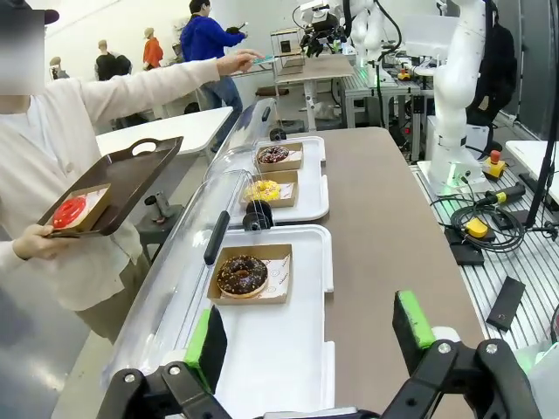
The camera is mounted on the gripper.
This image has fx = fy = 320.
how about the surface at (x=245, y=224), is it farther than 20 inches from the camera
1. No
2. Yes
2
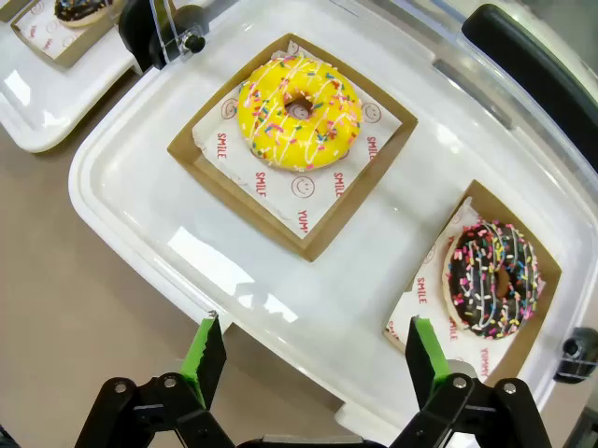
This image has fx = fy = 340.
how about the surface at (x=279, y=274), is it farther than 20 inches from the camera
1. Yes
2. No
2
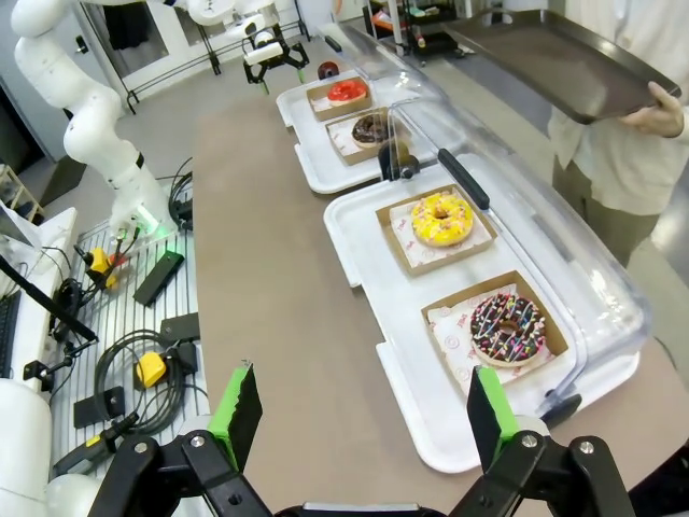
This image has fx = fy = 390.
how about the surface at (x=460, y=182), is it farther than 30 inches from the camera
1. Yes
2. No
2
